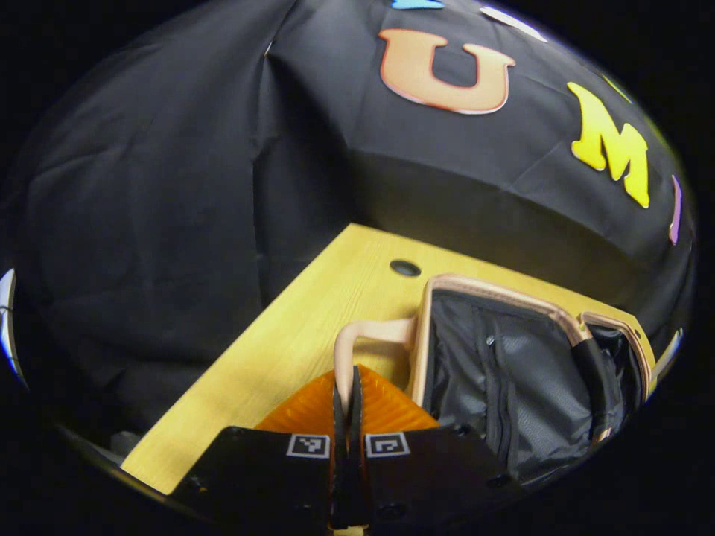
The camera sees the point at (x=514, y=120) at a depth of 28.4 centimeters.
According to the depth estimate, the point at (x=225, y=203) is 36.9 centimeters from the camera.
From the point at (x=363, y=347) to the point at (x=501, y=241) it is 39.0 centimeters.
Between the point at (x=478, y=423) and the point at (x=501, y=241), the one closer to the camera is the point at (x=478, y=423).
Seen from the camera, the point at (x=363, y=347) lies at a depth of 17.9 centimeters.
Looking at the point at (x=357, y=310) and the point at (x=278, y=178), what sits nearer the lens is the point at (x=357, y=310).
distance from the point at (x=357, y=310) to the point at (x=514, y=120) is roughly 47.7 centimeters
